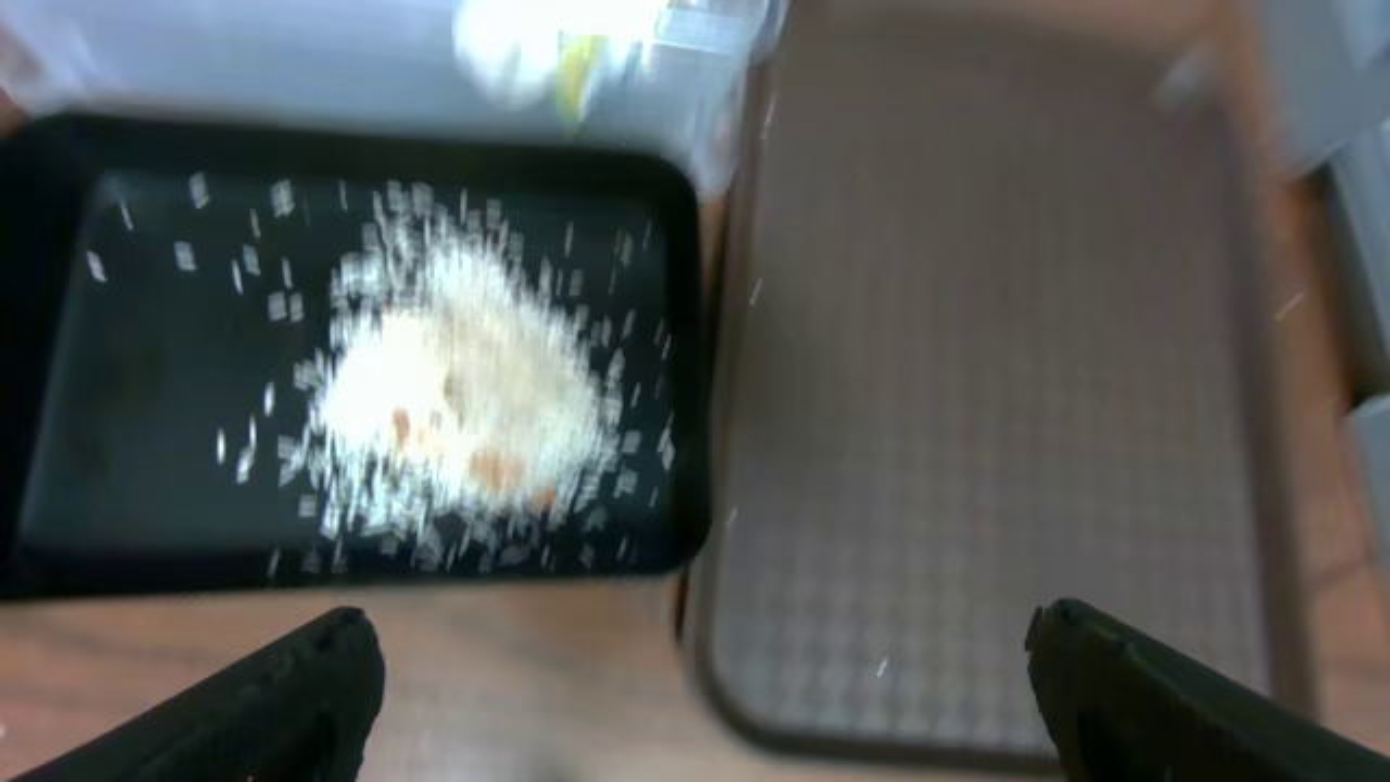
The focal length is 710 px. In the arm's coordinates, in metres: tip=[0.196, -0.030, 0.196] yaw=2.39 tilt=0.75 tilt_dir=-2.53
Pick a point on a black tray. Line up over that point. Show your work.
Black tray: at (131, 437)
Spot straight below the gripper: (600, 608)
Offset right in the picture ≈ -0.188 m
Offset up in the picture ≈ 0.062 m
Picture right, in the arm's axes = (cos(yaw), sin(yaw)) = (cos(2.39), sin(2.39)) = (-0.731, 0.683)
Picture up, in the arm's axes = (-sin(yaw), cos(yaw)) = (-0.683, -0.731)
Move = offset right × picture right + offset up × picture up = -0.188 × (-0.731, 0.683) + 0.062 × (-0.683, -0.731) = (0.095, -0.174) m
New position = tip + move = (0.196, -0.030) + (0.095, -0.174) = (0.291, -0.204) m
Distance to move = √(0.095² + (-0.174)²) = 0.198 m
Already lined up (within 0.02 m)? 0.198 ≥ 0.02, so no
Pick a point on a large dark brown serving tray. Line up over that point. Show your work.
Large dark brown serving tray: at (1000, 392)
Spot straight below the gripper: (600, 608)
Offset right in the picture ≈ 0.192 m
Offset up in the picture ≈ 0.104 m
Picture right, in the arm's axes = (cos(yaw), sin(yaw)) = (cos(2.39), sin(2.39)) = (-0.731, 0.683)
Picture up, in the arm's axes = (-sin(yaw), cos(yaw)) = (-0.683, -0.731)
Move = offset right × picture right + offset up × picture up = 0.192 × (-0.731, 0.683) + 0.104 × (-0.683, -0.731) = (-0.211, 0.055) m
New position = tip + move = (0.196, -0.030) + (-0.211, 0.055) = (-0.015, 0.025) m
Distance to move = √((-0.211)² + 0.055²) = 0.218 m
Already lined up (within 0.02 m)? 0.218 ≥ 0.02, so no
